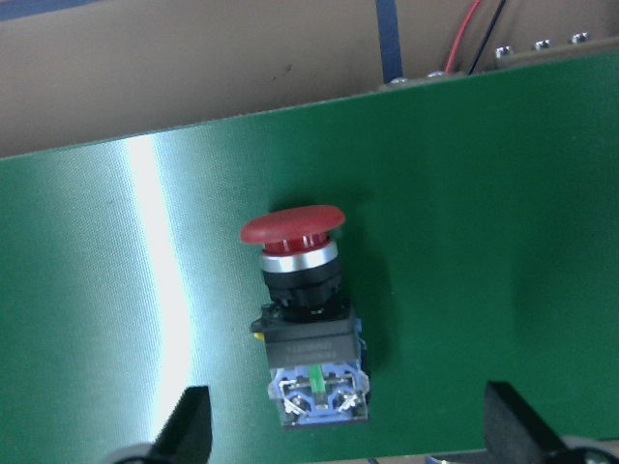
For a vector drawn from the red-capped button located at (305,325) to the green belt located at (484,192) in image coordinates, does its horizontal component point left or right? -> Right.
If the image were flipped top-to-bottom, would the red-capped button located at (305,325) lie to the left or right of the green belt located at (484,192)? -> Left.
